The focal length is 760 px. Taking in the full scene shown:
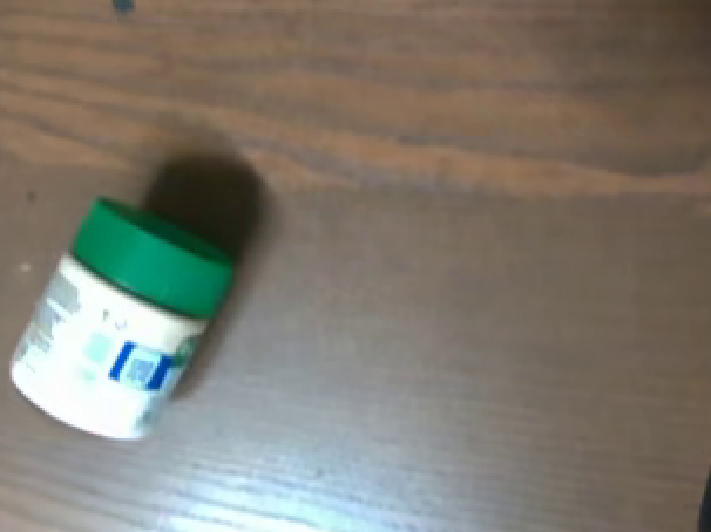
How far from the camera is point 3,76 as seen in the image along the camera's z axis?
36.8 centimetres

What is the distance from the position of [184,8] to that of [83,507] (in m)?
0.242

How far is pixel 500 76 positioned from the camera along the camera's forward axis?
332 mm

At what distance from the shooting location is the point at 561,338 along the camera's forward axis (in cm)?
32.5

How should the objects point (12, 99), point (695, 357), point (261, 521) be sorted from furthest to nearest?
point (12, 99)
point (261, 521)
point (695, 357)

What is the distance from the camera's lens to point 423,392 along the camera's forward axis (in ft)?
1.090

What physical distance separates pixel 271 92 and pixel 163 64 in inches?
2.19

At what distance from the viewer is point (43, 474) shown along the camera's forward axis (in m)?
0.358

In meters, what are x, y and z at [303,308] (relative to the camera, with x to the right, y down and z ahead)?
(-0.024, 0.019, 0.342)

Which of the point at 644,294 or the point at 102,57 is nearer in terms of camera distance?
the point at 644,294

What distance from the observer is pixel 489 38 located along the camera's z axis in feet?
1.092

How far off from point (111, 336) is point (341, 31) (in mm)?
168

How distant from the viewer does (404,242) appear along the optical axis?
336mm

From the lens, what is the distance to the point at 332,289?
13.38 inches

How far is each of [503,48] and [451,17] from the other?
0.026 m

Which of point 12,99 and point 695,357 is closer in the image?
point 695,357

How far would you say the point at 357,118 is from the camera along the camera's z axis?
34.1 centimetres

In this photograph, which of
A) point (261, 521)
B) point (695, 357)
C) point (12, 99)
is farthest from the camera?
point (12, 99)

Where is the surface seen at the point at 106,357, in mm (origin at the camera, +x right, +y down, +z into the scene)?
(-96, 35, 287)

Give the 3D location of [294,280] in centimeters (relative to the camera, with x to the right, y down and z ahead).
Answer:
(-2.8, 0.6, 34.3)

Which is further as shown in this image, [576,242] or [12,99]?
[12,99]

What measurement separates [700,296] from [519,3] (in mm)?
144

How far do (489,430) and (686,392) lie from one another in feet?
0.261
